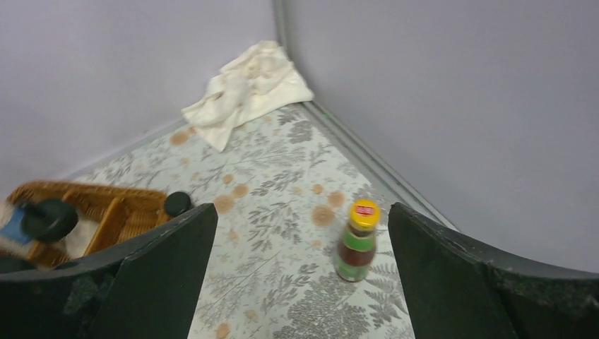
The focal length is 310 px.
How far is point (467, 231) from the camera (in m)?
0.530
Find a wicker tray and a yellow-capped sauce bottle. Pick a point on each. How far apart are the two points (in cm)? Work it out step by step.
Wicker tray: at (128, 212), depth ≈ 53.8 cm
Yellow-capped sauce bottle: at (356, 246), depth ≈ 35.4 cm
Gap in the image plane ≈ 37.2 cm
Depth gap = 53.8 - 35.4 = 18.4 cm
Distance = √(gap in the image plane² + depth gap²) = √(37.2² + 18.4²) = 41.5 cm
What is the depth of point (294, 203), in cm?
54.9
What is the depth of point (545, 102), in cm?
32.2
